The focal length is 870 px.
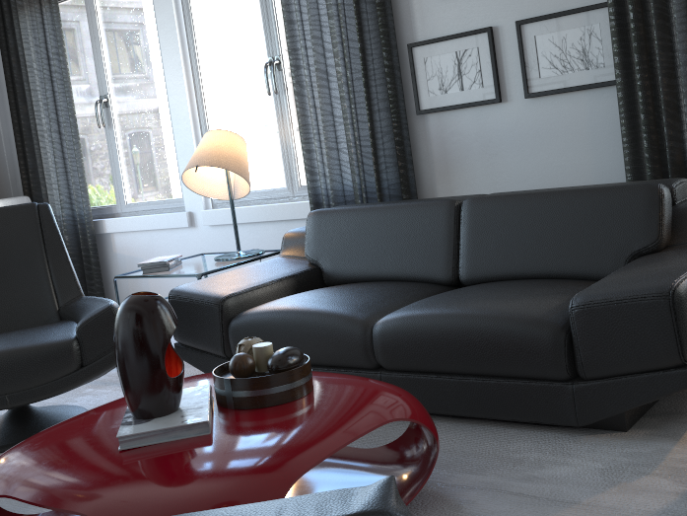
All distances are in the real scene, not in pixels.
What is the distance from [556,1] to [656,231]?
4.04ft

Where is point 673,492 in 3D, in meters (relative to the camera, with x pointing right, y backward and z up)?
(0.74, -2.00, -0.52)

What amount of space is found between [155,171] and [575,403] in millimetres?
3469

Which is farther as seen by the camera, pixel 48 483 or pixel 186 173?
pixel 186 173

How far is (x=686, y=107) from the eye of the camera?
3186 millimetres

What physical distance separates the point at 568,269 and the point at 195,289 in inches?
52.8

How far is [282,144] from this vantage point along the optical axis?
179 inches

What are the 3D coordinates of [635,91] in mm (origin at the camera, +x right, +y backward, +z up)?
(1117, -3316, 638)

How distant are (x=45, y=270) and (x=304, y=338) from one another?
1233 mm

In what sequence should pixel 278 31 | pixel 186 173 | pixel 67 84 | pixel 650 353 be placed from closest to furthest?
pixel 650 353 → pixel 186 173 → pixel 278 31 → pixel 67 84

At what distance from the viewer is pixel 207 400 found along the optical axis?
2082 mm

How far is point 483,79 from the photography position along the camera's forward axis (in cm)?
374

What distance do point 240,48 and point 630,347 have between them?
303 cm

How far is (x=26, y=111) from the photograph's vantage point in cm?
564

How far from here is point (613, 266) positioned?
9.19 ft

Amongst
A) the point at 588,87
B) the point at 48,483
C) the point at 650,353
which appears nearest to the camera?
the point at 48,483

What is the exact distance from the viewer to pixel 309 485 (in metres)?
2.32

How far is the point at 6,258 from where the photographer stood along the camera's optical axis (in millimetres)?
3480

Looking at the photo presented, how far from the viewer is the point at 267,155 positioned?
4.67m

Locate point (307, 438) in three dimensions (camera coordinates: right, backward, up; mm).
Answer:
(-77, -1862, -377)

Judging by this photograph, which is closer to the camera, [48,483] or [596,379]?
[48,483]

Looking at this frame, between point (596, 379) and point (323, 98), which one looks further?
point (323, 98)

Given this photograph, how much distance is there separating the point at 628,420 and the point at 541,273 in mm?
678
